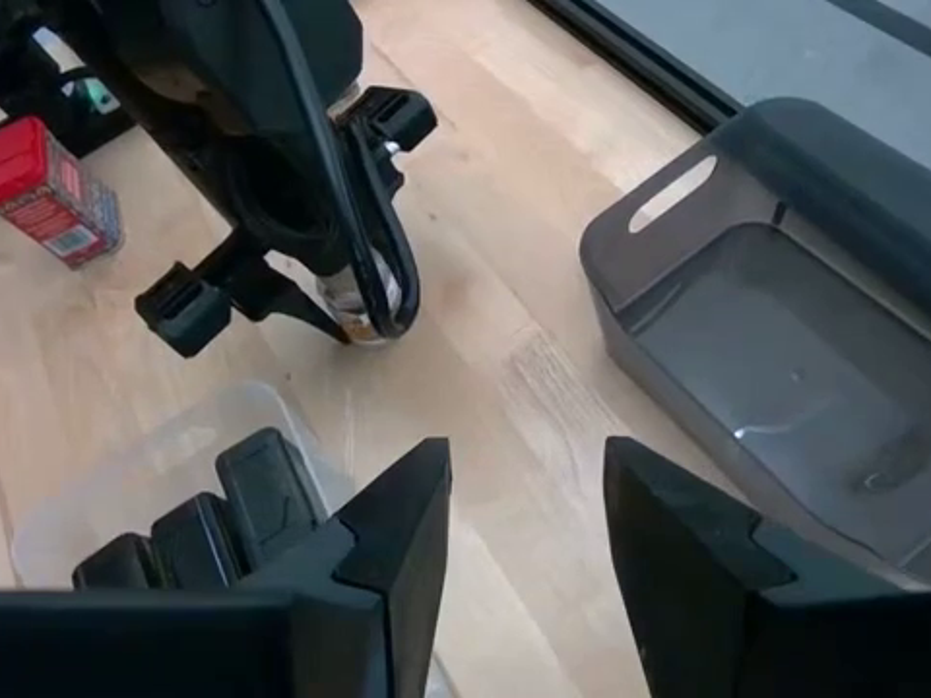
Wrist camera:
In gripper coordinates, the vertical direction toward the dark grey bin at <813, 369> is down.
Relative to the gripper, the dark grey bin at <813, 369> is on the right.
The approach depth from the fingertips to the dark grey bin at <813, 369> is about 196mm.
